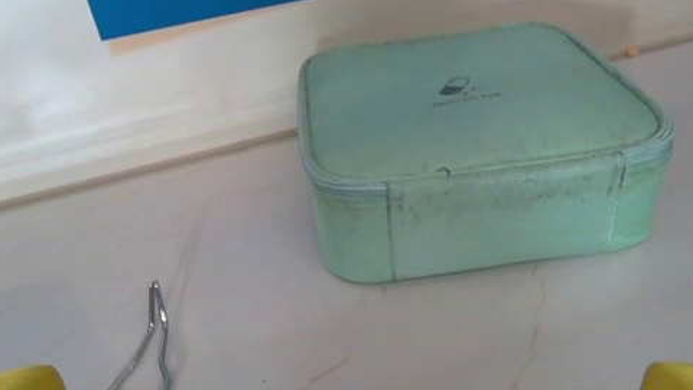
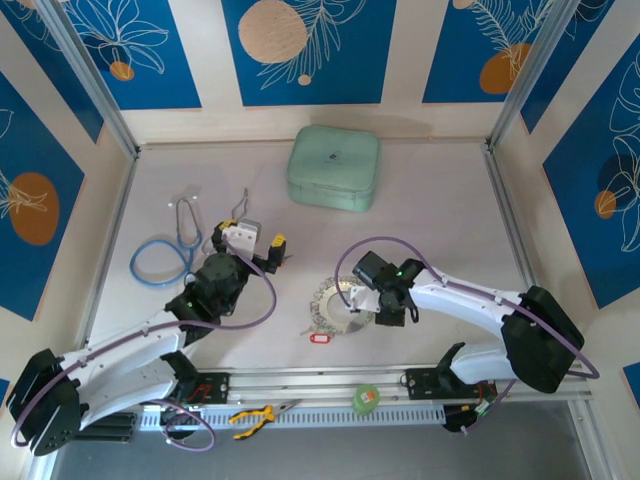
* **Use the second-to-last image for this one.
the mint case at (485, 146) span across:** 9.7 inches.
